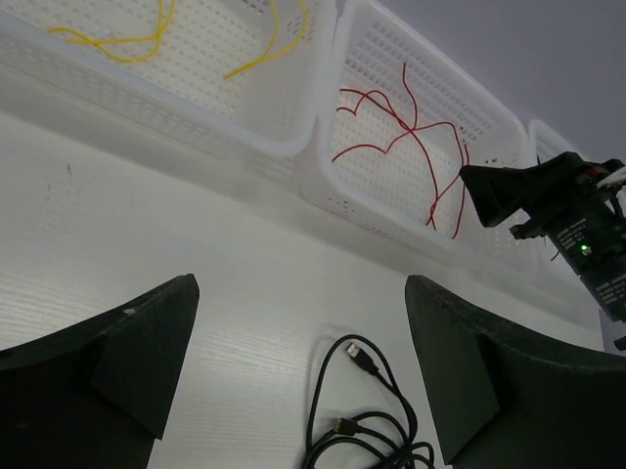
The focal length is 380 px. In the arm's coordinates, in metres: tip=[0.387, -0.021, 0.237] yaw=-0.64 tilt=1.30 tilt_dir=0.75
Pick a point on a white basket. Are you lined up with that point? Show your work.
White basket: pixel (281, 121)
Where the gripper would land if lowered vertically: (168, 336)
Offset right in the picture ≈ 0.059 m
Offset up in the picture ≈ 0.192 m
Picture right, in the arm's axes = (cos(yaw), sin(yaw)) = (cos(-0.64), sin(-0.64)) = (0.802, -0.597)
Picture up, in the arm's axes = (-sin(yaw), cos(yaw)) = (0.597, 0.802)
Move = offset right × picture right + offset up × picture up = 0.059 × (0.802, -0.597) + 0.192 × (0.597, 0.802) = (0.162, 0.119) m
New position = tip + move = (0.387, -0.021) + (0.162, 0.119) = (0.549, 0.098) m
Length of the move = √(0.162² + 0.119²) = 0.201 m
Lined up (within 0.02 m)? 0.201 ≥ 0.02, so no
